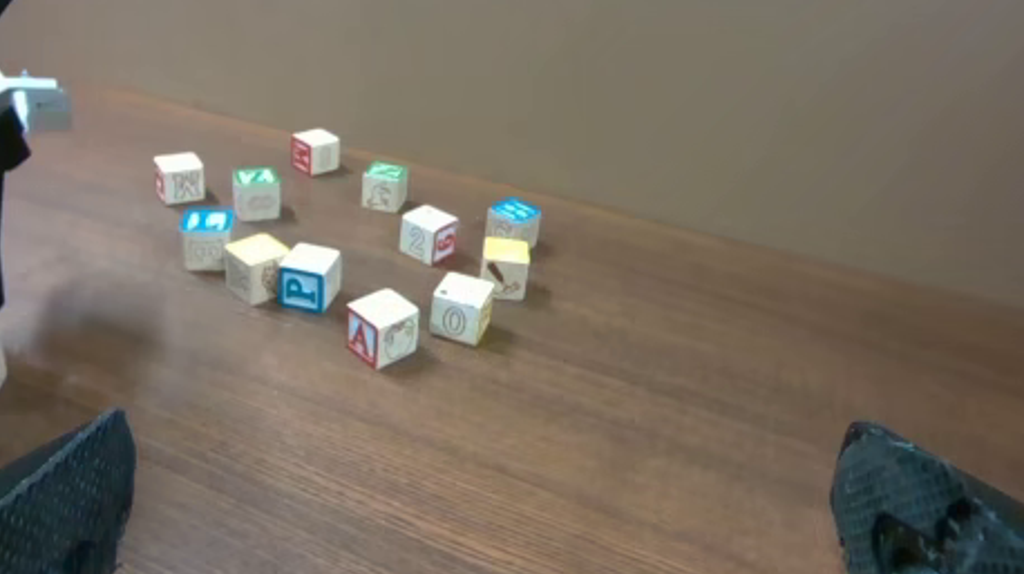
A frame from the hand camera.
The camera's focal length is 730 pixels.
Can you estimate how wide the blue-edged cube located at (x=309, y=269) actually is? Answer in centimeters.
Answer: About 3.7 cm, judging by the image.
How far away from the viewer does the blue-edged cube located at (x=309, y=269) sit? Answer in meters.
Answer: The depth is 0.434 m.
